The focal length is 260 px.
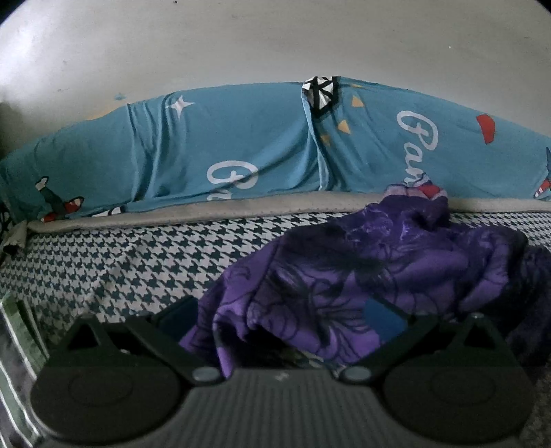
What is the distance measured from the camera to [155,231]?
33.8cm

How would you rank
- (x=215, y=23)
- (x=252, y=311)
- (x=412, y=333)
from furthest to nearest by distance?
(x=215, y=23) → (x=252, y=311) → (x=412, y=333)

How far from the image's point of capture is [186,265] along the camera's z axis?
294 mm

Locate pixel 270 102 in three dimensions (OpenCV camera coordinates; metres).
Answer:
(-0.015, -0.189, 0.323)

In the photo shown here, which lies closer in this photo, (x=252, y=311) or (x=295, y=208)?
(x=252, y=311)

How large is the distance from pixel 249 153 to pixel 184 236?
0.147 metres

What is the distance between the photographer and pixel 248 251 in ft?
1.009

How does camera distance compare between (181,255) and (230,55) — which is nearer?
(181,255)

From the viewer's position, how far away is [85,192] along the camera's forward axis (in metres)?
0.353

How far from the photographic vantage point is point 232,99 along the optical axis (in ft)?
1.051

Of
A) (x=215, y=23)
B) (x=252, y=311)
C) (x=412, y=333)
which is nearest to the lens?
(x=412, y=333)

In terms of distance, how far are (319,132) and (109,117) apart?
33.5 cm

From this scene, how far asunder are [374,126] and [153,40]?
0.399 metres

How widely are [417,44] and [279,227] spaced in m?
0.428

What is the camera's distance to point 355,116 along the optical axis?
0.328 meters

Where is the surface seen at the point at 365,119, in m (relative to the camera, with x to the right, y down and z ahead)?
(0.120, -0.172, 0.329)

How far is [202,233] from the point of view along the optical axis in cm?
33.5

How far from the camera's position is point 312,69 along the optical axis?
367 millimetres

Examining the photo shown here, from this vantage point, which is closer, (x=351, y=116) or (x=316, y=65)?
(x=351, y=116)

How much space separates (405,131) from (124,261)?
0.441m

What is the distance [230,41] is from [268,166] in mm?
233

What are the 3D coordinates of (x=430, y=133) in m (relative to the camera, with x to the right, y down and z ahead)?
(0.237, -0.167, 0.337)

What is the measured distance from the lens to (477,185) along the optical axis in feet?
1.218
